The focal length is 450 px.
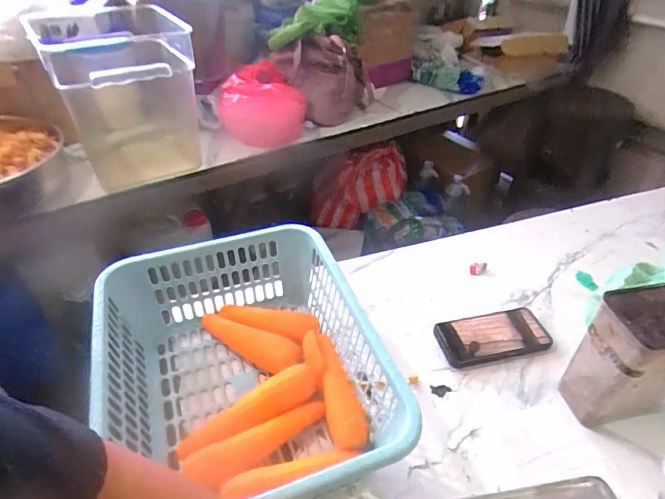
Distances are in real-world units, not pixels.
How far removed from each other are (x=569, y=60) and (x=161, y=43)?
1649mm

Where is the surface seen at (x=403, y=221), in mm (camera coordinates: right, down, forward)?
(282, -110, 1757)

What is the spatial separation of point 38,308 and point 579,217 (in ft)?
4.785

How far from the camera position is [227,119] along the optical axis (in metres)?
1.334

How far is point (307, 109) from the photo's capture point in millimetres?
1289

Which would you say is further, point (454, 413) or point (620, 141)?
point (620, 141)

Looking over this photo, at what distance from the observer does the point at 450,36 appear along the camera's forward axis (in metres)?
1.749

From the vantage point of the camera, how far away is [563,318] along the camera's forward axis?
70.2 centimetres

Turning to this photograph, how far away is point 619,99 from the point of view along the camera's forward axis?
161.4cm

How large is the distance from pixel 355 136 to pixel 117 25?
65.8 centimetres

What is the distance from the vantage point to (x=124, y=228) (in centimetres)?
132.0

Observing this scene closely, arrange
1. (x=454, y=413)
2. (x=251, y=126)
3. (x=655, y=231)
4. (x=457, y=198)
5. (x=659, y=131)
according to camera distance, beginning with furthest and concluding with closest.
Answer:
(x=457, y=198)
(x=659, y=131)
(x=251, y=126)
(x=655, y=231)
(x=454, y=413)

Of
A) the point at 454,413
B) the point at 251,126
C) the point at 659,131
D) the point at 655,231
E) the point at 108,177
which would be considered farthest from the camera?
the point at 659,131

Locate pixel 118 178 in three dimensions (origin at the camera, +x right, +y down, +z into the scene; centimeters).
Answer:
(-51.0, -16.8, 107.9)

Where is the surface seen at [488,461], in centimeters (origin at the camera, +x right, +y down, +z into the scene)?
(18.9, 25.7, 53.0)

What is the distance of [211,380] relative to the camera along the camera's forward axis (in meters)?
0.631

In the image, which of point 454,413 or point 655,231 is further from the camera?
point 655,231

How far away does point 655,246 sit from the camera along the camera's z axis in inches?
30.15

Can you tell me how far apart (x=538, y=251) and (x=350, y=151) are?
726mm

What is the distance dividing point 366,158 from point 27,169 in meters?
0.912

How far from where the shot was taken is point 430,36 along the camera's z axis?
169.3 centimetres

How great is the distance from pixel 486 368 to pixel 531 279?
20.8cm

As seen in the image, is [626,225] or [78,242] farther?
[78,242]
